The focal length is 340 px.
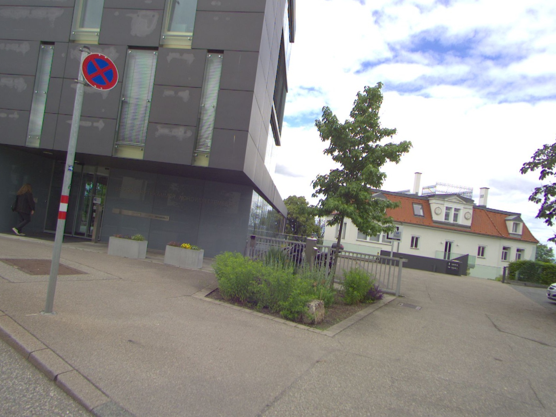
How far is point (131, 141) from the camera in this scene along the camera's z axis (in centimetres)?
1007

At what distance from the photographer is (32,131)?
10665 millimetres

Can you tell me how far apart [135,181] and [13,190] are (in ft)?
13.0

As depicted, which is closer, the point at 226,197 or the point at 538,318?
the point at 538,318

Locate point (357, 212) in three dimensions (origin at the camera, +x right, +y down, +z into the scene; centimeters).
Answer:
(191, 9, 826)

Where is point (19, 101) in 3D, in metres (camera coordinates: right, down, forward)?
(-8.04, -3.19, 10.62)

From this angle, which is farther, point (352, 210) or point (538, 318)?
point (538, 318)

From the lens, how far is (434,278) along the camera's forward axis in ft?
60.9

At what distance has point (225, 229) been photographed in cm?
1277

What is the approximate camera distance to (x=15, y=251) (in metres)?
7.90

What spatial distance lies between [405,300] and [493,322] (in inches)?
85.9

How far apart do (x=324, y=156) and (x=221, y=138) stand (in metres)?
2.90

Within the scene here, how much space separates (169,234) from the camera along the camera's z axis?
507 inches

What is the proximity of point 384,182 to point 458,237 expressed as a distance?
33.7 m

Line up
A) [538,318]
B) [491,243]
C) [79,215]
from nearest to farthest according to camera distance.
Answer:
1. [79,215]
2. [538,318]
3. [491,243]

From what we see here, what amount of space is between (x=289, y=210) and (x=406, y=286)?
53.0 meters

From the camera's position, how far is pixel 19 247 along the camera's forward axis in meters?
8.71

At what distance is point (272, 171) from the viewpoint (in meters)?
18.0

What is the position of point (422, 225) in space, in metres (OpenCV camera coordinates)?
(15.12, 1.74, 36.09)

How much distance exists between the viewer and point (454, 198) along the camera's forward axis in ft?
122

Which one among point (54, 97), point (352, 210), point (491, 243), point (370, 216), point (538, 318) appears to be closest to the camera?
point (352, 210)

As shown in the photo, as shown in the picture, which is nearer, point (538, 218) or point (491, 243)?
point (538, 218)

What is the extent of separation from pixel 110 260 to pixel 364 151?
7081 mm
